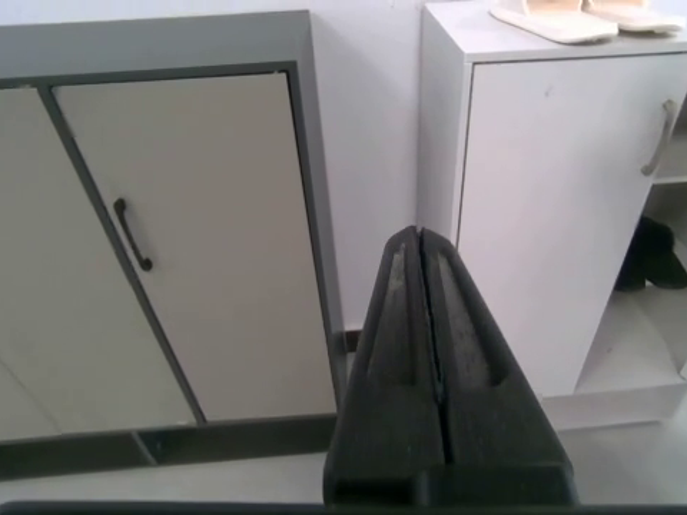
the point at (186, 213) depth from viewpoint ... 0.580 metres
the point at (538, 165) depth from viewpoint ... 0.541 metres
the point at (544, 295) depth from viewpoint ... 0.670 metres
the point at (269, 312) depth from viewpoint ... 0.689 metres
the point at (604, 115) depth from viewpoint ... 0.502 metres
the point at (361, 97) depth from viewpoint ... 0.770 metres
